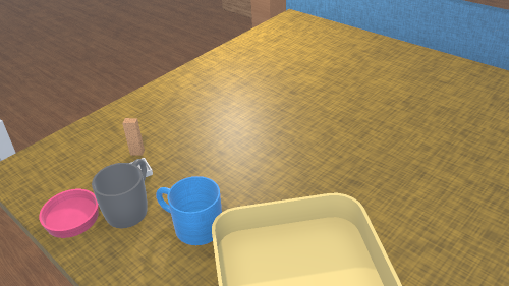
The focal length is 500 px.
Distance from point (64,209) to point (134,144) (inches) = 7.0
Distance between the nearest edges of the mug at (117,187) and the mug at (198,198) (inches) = 0.8
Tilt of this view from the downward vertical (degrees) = 52
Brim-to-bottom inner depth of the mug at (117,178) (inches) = 2.8
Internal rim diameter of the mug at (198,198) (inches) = 3.0
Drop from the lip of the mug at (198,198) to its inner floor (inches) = 2.7
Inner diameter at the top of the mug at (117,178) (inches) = 2.9
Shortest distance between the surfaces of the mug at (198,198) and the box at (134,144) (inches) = 6.5
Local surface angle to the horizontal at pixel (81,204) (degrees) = 1
